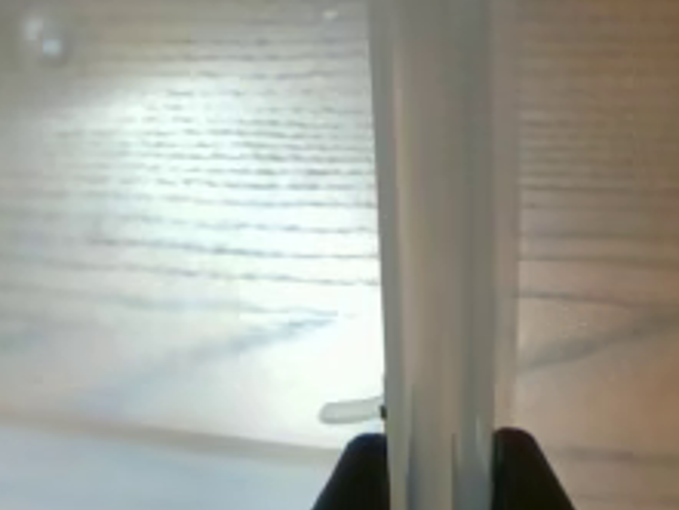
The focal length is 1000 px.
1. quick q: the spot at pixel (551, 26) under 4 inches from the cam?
No.
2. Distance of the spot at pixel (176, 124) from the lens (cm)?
I'd estimate 27.6 centimetres.
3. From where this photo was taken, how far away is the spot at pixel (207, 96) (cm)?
27.1 centimetres from the camera.
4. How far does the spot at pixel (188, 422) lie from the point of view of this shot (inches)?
It's about 13.2 inches away.
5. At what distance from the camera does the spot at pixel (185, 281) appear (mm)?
Estimated at 305 millimetres.
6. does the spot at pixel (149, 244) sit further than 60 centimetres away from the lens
No.
